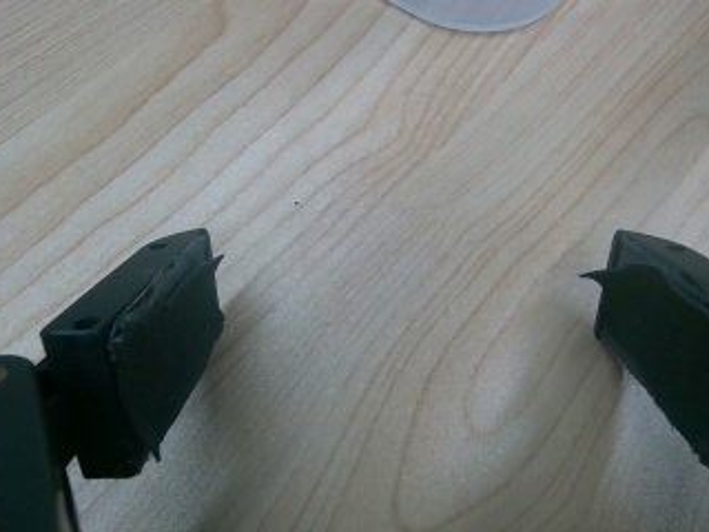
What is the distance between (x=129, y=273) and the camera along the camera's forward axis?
0.07 meters

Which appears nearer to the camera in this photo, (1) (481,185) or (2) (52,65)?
(1) (481,185)

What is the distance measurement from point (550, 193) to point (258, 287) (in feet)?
0.23

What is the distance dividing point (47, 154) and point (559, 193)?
127mm

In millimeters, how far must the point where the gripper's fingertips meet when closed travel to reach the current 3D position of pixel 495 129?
44

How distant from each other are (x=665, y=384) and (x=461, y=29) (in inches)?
4.28

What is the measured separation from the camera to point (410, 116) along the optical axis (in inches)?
4.87

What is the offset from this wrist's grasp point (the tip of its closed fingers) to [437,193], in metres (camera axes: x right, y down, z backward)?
(0.006, -0.019, -0.003)

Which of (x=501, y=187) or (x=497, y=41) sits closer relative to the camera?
(x=501, y=187)

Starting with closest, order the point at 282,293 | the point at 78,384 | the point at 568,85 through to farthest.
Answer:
the point at 78,384 < the point at 282,293 < the point at 568,85

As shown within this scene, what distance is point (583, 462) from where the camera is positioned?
89 millimetres

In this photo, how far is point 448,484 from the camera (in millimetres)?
88

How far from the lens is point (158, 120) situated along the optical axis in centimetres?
12.6

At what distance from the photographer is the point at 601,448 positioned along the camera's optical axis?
3.53 inches

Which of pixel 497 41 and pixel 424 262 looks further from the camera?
pixel 497 41

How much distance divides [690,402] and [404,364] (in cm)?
4.9

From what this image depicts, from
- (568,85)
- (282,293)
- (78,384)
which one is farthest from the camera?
(568,85)

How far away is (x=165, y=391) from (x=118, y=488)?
31 millimetres

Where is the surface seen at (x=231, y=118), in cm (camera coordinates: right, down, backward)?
(-3.2, -3.8, -12.5)

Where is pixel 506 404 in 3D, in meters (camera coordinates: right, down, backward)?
(0.030, 0.027, -0.094)

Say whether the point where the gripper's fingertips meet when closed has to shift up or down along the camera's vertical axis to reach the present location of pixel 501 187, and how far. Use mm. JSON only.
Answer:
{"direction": "up", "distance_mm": 21}

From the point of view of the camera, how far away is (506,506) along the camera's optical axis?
0.09 metres

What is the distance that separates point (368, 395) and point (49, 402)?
0.176ft

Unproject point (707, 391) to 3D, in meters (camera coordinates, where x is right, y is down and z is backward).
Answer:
(0.049, 0.017, -0.065)

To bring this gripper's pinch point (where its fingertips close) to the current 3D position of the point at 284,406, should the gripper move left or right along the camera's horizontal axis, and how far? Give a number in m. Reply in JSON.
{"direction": "left", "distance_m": 0.028}

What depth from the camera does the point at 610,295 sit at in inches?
3.37

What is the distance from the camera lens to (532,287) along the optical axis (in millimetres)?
104
